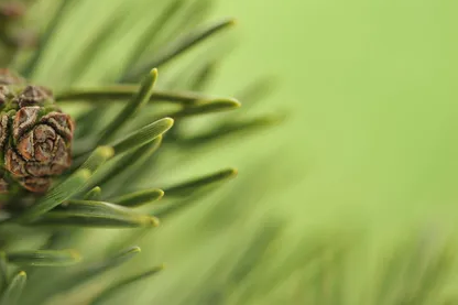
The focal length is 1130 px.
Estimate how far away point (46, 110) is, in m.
0.148
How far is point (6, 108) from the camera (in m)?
0.147
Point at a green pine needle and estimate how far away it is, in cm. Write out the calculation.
Position in the image: (96, 216)
Opposite edges: (39, 217), (156, 218)
Apparent size = √((156 − 39)² + (218 − 217)²) = 117 px
Actual size ≈ 1.5 cm
Depth = focal length × actual size / apparent size = 1130 × 1.5 / 117 = 14.5 cm
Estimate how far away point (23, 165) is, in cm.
14.7
